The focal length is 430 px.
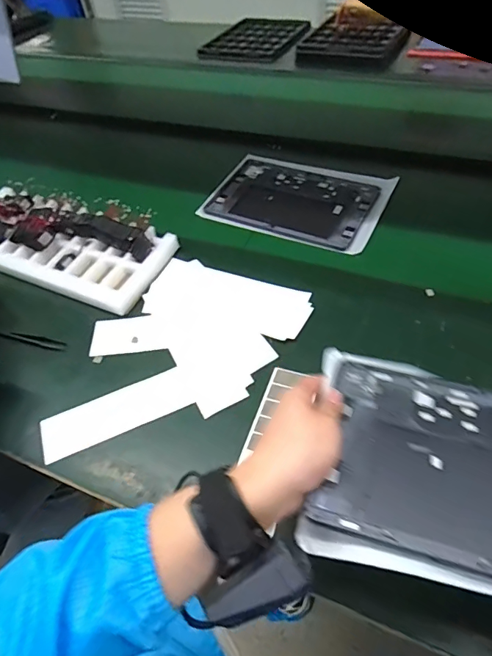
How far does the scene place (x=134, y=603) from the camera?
272 mm

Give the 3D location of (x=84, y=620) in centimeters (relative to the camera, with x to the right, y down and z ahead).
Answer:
(-9.7, 17.6, 26.1)

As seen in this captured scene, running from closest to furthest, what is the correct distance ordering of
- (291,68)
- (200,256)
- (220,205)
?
(200,256)
(220,205)
(291,68)

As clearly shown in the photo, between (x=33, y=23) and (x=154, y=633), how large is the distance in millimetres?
1888

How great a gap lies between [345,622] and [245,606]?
2.703 feet

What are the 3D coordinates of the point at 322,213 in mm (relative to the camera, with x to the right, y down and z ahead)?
(126, -188, 712)

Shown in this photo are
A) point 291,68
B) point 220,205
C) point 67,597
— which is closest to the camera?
point 67,597

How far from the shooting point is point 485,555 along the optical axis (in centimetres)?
28.6

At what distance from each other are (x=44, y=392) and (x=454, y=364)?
50.4 cm

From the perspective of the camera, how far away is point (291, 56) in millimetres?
1157

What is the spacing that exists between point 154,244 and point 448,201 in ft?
1.667

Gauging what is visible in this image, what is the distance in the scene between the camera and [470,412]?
381mm

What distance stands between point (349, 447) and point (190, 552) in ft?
0.481

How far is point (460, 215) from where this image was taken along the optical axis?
0.748m

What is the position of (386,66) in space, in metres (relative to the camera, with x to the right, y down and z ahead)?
(0.367, -0.683, 1.134)

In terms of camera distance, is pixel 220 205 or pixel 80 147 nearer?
pixel 220 205

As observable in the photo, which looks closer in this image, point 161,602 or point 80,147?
point 161,602

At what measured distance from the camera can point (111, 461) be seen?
1.545 feet

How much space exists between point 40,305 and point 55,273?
0.052 m

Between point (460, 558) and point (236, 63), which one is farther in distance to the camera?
point (236, 63)

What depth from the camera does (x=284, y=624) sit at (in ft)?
3.175

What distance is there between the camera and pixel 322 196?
0.740m

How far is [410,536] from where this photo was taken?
0.978ft
